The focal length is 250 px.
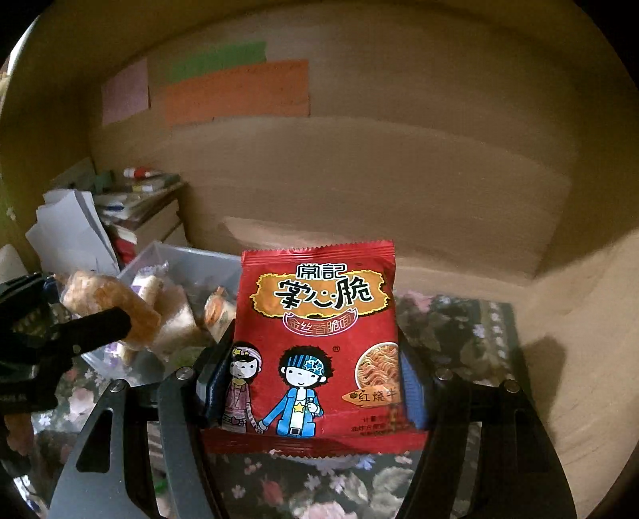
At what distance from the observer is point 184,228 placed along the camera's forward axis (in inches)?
13.97

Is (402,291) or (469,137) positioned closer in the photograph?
(469,137)

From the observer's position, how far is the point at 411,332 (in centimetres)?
25.1

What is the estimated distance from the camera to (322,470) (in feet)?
0.464

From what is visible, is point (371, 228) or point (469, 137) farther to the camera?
point (371, 228)

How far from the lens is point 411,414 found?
68 mm

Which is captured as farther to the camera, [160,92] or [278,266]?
[160,92]

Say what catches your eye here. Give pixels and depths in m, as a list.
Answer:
- flowery cloth (451,319): 0.258 m

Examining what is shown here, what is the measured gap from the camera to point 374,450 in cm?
6.8

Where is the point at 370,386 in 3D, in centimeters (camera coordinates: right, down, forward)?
(2.0, 4.3, 7.8)

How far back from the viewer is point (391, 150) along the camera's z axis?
0.215 m

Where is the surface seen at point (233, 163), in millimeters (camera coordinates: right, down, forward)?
(-97, -122, 271)

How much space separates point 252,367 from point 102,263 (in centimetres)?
34.4

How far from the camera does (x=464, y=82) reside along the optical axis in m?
0.148

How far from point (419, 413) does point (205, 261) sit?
0.237 metres

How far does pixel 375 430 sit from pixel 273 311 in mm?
65

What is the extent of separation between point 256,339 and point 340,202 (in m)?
0.205

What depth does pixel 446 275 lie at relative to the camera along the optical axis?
280 mm
